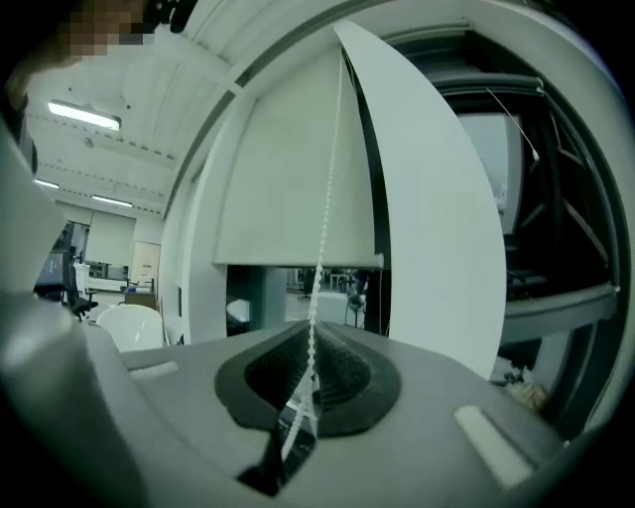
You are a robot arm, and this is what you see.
The estimated distance from point (418, 251) to the blind near (289, 197) is 29.9 centimetres.
Point (366, 190) is at a depth of 22.0 centimetres.
A straight line from point (196, 177) to point (366, 190) would be 236.9 centimetres long.
